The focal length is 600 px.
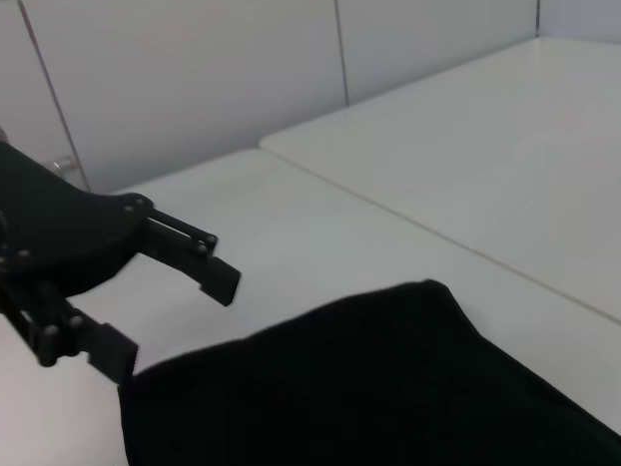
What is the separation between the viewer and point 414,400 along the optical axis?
14.29 inches

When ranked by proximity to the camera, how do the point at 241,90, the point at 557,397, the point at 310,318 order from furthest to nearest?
1. the point at 241,90
2. the point at 310,318
3. the point at 557,397

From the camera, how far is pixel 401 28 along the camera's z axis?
2.996 feet

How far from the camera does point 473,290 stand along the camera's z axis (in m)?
0.455

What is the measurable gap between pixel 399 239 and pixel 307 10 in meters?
0.435

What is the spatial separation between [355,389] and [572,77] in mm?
659

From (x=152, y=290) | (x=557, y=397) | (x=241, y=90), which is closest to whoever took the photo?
(x=557, y=397)

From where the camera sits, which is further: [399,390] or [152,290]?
[152,290]

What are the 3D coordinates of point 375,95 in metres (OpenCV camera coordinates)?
(0.102, -0.214, 0.941)

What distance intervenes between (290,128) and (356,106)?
4.38 inches

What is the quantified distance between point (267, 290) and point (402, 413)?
0.176 m

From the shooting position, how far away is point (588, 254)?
0.476m

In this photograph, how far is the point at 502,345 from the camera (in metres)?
0.399

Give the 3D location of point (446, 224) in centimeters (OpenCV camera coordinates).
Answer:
(12.4, -0.8, 54.7)

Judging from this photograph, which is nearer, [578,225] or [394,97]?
[578,225]

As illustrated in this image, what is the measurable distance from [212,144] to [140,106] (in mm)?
111

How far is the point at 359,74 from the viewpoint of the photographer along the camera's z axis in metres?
0.912

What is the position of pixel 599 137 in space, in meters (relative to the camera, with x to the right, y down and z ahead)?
(0.315, -0.104, 0.662)

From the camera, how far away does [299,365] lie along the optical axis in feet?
1.324

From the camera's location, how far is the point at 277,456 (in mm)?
342

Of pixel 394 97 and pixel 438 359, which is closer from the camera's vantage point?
pixel 438 359

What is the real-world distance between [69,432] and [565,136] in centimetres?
57.5

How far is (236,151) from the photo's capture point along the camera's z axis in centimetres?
86.6
